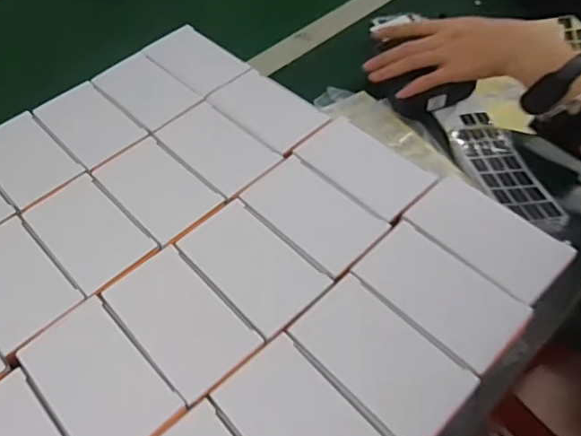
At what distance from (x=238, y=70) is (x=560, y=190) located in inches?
14.24

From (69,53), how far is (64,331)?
743 mm

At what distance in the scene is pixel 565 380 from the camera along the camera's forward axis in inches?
45.50

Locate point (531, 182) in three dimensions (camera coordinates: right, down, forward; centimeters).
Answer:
(23.1, -3.9, 59.4)

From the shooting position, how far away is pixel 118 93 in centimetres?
46.7

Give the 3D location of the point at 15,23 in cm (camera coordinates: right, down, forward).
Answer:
(-47.3, -33.3, 81.6)

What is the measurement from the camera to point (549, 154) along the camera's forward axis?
64.0 centimetres

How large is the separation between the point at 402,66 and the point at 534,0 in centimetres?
29.7

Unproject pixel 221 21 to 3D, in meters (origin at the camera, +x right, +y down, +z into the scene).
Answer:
(-0.185, -0.495, 1.292)

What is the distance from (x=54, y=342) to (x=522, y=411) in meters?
1.094

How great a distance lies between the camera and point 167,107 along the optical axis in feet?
1.518

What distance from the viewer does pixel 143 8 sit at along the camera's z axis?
0.986m

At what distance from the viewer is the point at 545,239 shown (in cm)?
42.1

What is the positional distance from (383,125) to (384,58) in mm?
73

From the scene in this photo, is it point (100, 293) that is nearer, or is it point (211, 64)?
point (100, 293)

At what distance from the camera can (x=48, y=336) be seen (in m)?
0.329

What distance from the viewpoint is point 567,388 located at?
1159mm

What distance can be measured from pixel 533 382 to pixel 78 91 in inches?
43.58

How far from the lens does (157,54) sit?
0.510 meters
